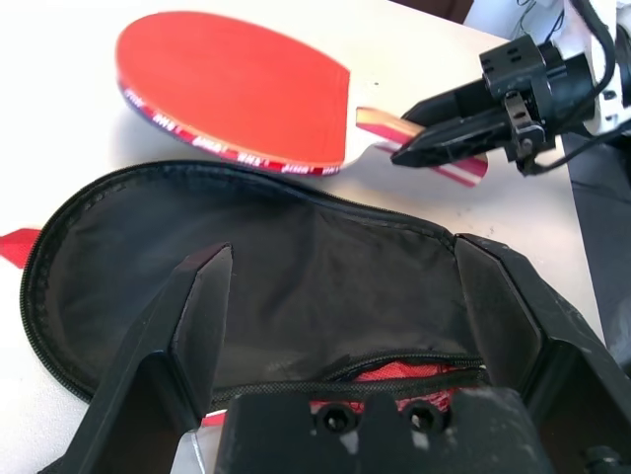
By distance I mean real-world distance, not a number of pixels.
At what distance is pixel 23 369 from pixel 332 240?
7.42 inches

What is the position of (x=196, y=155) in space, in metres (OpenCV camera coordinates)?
(-0.095, -0.067, 0.313)

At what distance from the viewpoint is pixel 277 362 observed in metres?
0.215

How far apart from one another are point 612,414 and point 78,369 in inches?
8.37

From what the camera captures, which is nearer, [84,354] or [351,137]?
[84,354]

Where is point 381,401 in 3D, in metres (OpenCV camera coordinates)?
(0.011, 0.026, 0.063)

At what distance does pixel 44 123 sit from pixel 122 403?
0.311 meters

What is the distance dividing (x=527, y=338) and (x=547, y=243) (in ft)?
0.974

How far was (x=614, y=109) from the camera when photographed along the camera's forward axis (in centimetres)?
24.5

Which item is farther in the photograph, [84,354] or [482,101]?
[482,101]

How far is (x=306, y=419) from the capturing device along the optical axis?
0.060 metres

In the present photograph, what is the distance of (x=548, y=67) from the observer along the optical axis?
256 mm

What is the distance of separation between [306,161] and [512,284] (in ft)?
0.677

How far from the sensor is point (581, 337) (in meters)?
0.075

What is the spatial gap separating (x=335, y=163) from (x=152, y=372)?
0.232 meters

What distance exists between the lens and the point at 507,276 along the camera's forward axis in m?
0.092

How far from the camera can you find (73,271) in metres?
0.220

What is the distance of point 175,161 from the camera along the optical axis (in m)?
0.285

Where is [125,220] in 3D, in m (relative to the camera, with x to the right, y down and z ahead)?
(-0.122, -0.012, 0.250)

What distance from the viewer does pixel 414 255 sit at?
28.2 cm
